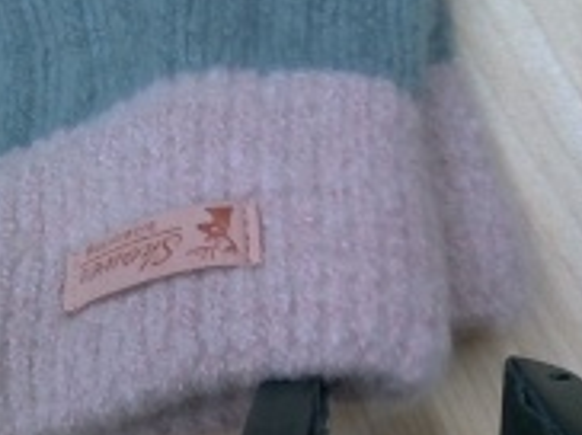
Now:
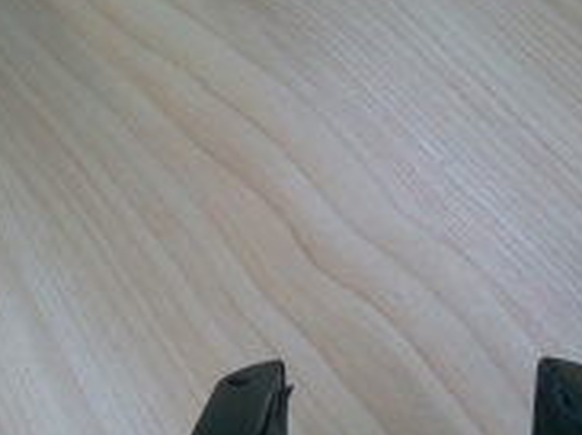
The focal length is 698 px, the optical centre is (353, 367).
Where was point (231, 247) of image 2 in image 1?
[547, 36]
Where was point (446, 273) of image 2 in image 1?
out of view
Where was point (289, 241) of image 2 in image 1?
out of view
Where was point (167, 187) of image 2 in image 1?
out of view
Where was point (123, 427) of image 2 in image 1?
hidden
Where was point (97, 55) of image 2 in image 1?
out of view
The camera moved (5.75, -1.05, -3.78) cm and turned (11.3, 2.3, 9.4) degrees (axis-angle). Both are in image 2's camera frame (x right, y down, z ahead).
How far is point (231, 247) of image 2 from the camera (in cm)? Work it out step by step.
Match in image 1: (547, 36)
Lens distortion: small
Corrected for the turn = (547, 36) rotated by (-11.3, -2.3, -9.4) degrees = (463, 171)
Parallax in x = 463 - 231 = 232 px
Pixels from centre = 463 - 353 = 110 px
Depth = (focal length × move right - pixels from centre × move ahead) / parallax = (698 × 5.75 - 110 × (-3.78)) / 232 = (4013.5 - (-415.8)) / 232 = 4429.3 / 232 = 19.1 cm
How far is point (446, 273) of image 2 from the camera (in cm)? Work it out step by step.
Match in image 1: out of view, so can't triangulate
Depth ≈ 18.2 cm
